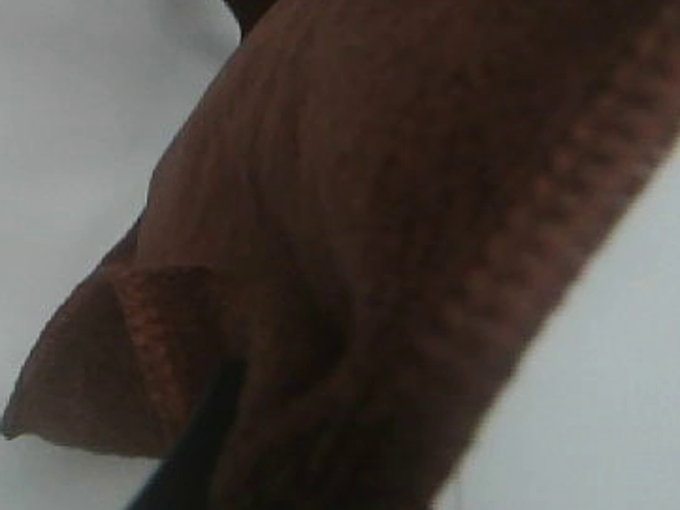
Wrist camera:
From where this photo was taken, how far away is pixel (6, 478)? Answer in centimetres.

36 centimetres.

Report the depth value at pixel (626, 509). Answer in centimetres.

52 centimetres.

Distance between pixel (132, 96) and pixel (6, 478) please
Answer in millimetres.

160 millimetres.

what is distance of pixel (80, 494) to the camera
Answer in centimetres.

37 centimetres.

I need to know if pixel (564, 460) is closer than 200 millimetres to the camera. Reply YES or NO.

NO.

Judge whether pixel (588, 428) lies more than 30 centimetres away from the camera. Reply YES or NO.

YES.

